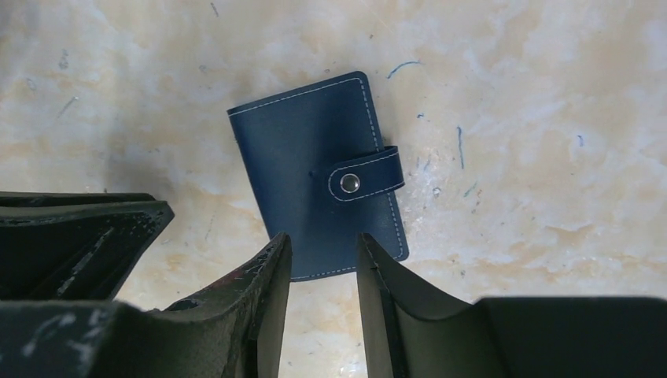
The strap seen at (366, 176) measures 2.0 cm across.
To fit around the card holder seen at (322, 168), the fingers should spread 8.1 cm.
Lengthwise, the strap seen at (366, 176) comes in at around 3.9 cm.
The actual distance between the card holder seen at (322, 168) and the strap seen at (366, 176) is close to 2.5 cm.
The strap seen at (366, 176) is at a depth of 17.3 cm.
